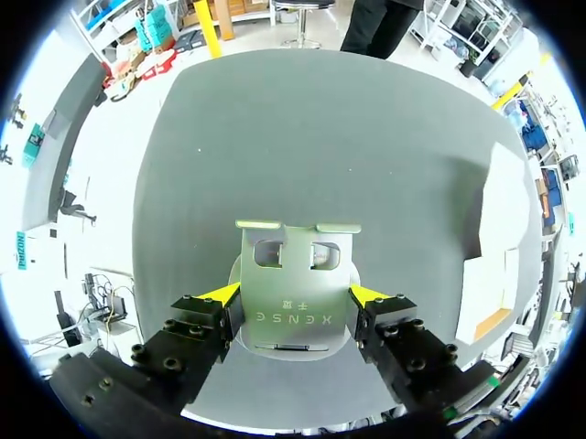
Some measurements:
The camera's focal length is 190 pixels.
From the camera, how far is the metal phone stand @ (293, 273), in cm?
9.6 cm
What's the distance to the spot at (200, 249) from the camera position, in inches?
8.4 in
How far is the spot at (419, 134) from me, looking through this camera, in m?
0.254 m
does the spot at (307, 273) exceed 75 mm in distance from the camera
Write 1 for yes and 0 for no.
1
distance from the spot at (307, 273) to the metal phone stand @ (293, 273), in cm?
0.7 cm
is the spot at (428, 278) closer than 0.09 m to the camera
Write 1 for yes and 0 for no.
0
